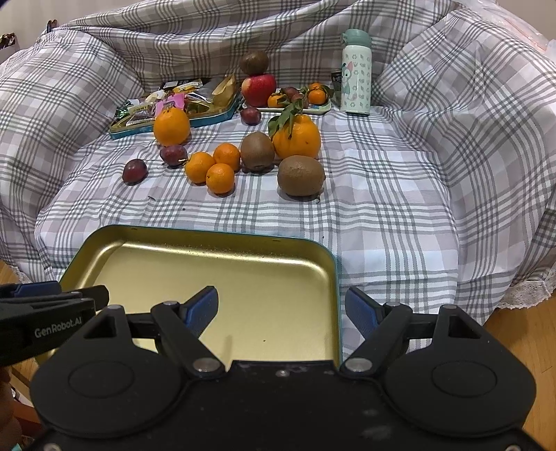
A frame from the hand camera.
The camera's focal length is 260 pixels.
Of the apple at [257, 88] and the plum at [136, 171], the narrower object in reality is the plum.
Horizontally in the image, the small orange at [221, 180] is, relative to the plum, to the right.
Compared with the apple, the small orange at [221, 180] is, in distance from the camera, closer.
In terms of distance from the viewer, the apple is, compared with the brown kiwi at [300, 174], farther.
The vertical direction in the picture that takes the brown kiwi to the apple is up.
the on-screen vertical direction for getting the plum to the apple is up
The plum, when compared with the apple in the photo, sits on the left.
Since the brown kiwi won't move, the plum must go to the right in the image to meet it.
